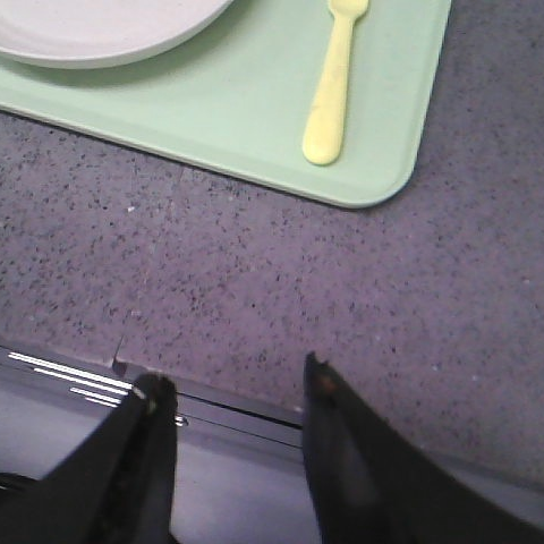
By how much should the gripper move forward to bring its tips level with the fork? Give it in m. 0.233 m.
Could you tell me the side and height adjustment to line the gripper up with the plate near x=42, y=33? Give it in m. Left: 0.118 m, up: 0.079 m.
Using the camera on my hand, how far up or down is the fork from where I point? Give it in m. Up: 0.030 m.
How far does the TCP still need to travel forward to reach the level of the plate near x=42, y=33? Give it in m. 0.274 m.
Which way is the fork from the gripper, left or right? Right.
